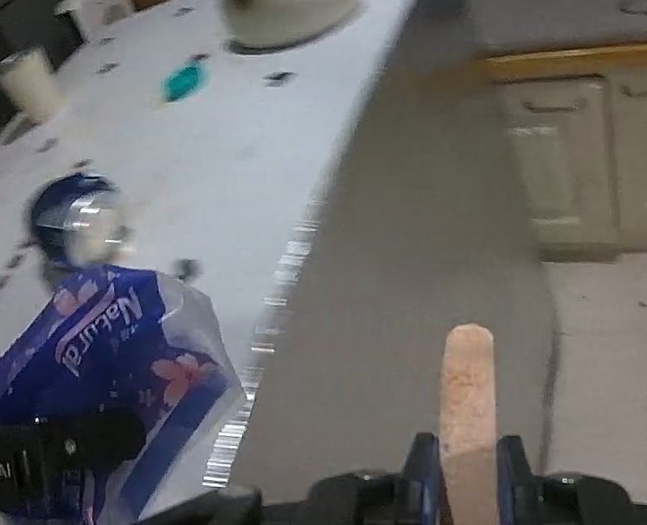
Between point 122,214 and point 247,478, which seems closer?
point 247,478

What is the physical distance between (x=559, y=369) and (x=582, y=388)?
6.2cm

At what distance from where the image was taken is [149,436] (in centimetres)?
20.3

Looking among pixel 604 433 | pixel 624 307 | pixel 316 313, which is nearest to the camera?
pixel 316 313

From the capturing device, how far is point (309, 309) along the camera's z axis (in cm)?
41.1

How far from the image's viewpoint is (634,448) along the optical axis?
93.0 centimetres

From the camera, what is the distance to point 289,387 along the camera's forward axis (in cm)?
38.2

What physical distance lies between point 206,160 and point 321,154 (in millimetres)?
125

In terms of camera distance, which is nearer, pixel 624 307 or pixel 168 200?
pixel 168 200

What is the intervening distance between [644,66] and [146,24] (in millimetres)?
844

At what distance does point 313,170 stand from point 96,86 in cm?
56.7

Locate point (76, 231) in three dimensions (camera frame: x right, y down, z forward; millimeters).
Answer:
(-197, -26, 463)

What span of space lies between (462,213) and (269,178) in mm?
317

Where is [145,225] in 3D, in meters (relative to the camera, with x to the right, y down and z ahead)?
(-0.153, -0.032, 0.516)

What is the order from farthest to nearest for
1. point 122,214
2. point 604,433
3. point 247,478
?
1. point 604,433
2. point 122,214
3. point 247,478

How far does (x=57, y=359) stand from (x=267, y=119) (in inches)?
16.09

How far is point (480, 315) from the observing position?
0.75 meters

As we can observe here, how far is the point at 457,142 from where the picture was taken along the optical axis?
2.409ft

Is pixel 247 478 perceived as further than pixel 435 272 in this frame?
No

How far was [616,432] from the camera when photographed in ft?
3.17

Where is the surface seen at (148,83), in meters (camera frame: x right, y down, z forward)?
(-0.238, -0.232, 0.773)

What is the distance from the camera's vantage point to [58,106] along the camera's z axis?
0.87 metres

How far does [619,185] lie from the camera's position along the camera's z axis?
1.08 metres
